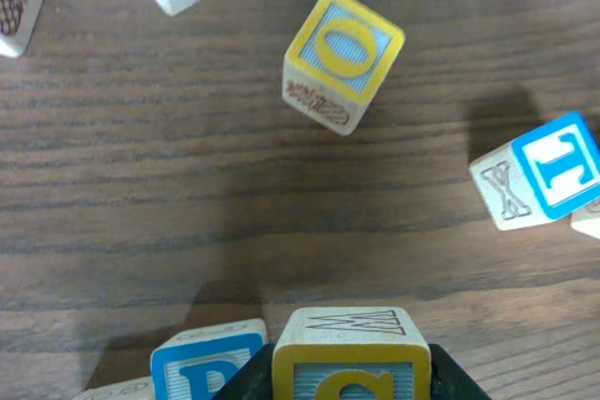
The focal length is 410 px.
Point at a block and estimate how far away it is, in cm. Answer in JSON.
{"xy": [350, 361], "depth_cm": 7.6}
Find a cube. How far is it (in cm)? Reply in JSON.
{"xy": [540, 176], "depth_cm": 13.4}
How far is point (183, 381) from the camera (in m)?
0.107
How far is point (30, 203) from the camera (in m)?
0.132
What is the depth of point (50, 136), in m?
0.136
